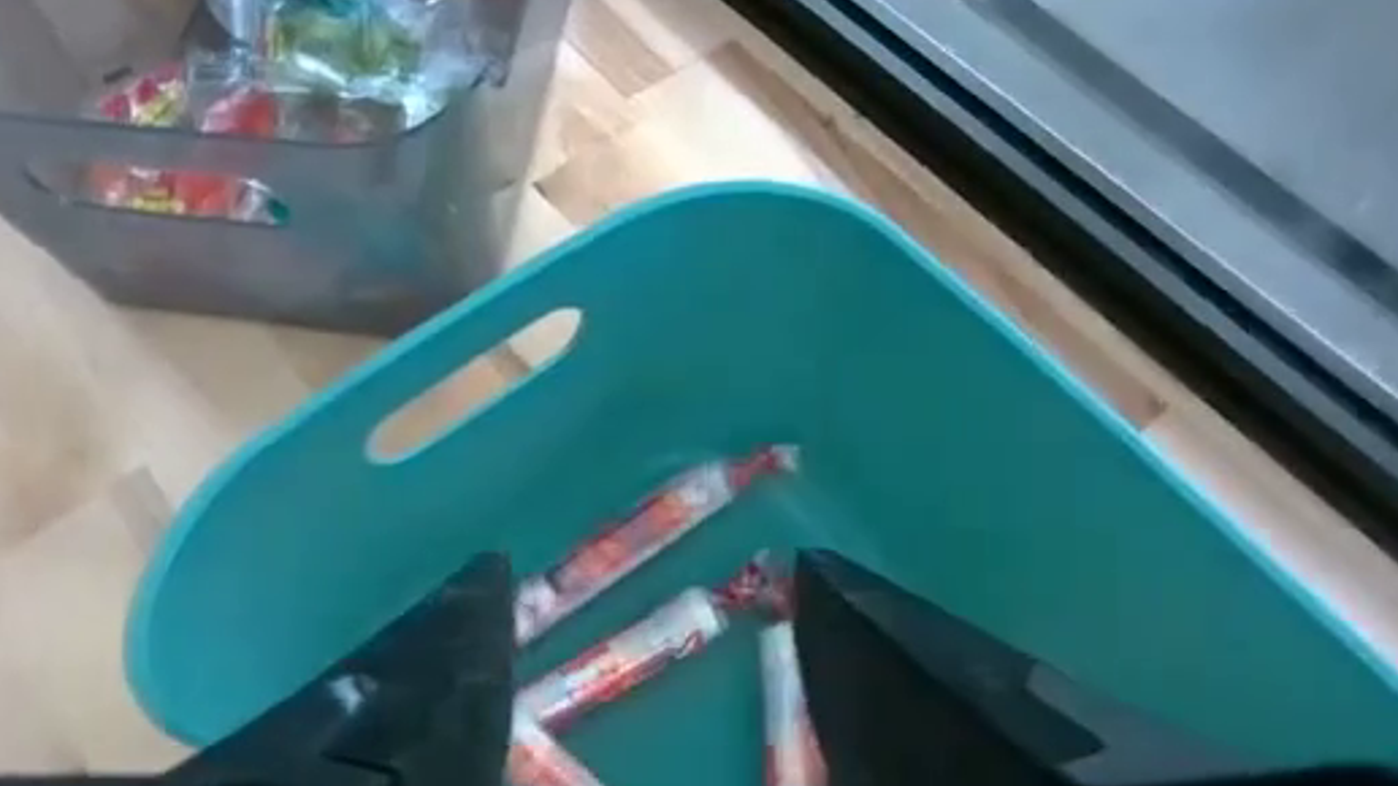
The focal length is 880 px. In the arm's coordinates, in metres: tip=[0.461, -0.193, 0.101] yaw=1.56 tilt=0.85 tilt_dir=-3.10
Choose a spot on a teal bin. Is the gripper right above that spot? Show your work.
Teal bin: pixel (955, 453)
Where the gripper would land: (666, 731)
Offset right in the picture ≈ 0.057 m
Offset up in the picture ≈ 0.043 m
Picture right, in the arm's axes = (cos(yaw), sin(yaw)) = (cos(1.56), sin(1.56)) = (0.011, 1.000)
Picture up, in the arm's axes = (-sin(yaw), cos(yaw)) = (-1.000, 0.011)
Move = offset right × picture right + offset up × picture up = 0.057 × (0.011, 1.000) + 0.043 × (-1.000, 0.011) = (-0.042, 0.057) m
New position = tip + move = (0.461, -0.193) + (-0.042, 0.057) = (0.419, -0.136) m
Length of the move = √((-0.042)² + 0.057²) = 0.071 m
Lined up (within 0.02 m)? 0.071 ≥ 0.02, so no
